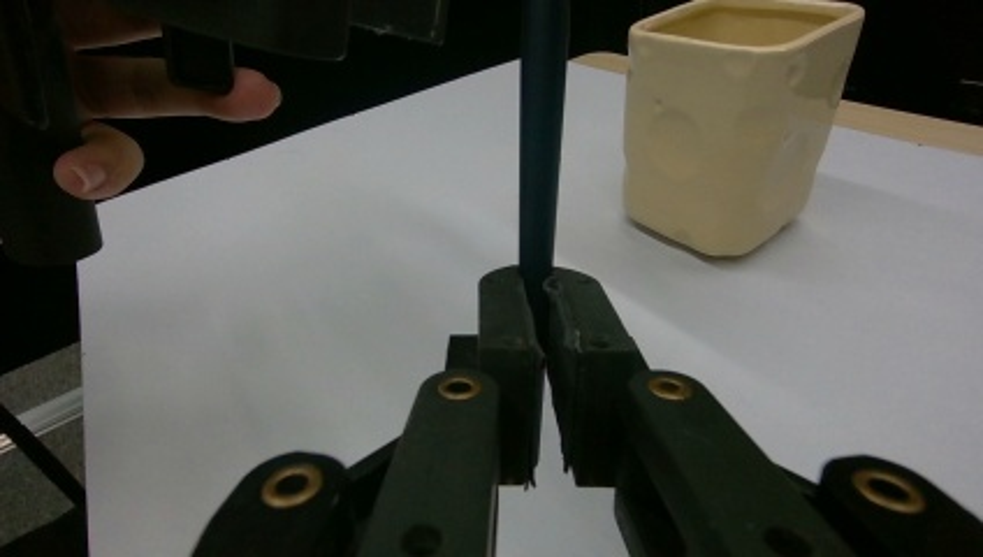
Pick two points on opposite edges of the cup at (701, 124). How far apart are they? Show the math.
True size ≈ 9.5 cm
Edge pixels: (624, 120), (828, 131)
Size in the image = sqrt((828 - 624)^2 + (131 - 120)^2) = 204 px
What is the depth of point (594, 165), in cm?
36.8
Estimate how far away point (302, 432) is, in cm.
21.4
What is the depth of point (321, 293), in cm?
29.0
